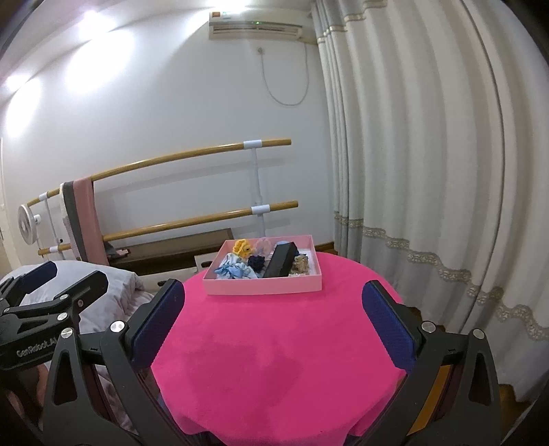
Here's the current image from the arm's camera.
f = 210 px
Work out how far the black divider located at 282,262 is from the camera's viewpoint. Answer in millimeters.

527mm

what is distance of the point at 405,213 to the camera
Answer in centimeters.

116.3cm

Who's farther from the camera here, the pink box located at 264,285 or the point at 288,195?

the point at 288,195

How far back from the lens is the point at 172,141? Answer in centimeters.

148.3cm

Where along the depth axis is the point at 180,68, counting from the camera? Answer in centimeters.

128.9cm

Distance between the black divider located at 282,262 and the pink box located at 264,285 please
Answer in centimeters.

7.8cm

